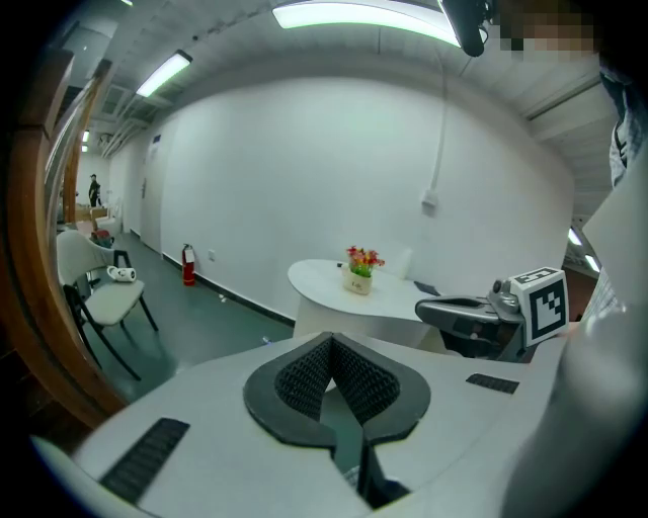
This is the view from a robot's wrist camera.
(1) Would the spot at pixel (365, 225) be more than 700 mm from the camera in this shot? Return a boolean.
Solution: True
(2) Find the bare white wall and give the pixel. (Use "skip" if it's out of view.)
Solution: (304, 183)
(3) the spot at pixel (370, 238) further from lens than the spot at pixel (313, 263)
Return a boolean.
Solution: True
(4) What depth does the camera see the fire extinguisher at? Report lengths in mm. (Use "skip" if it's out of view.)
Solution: 1325 mm
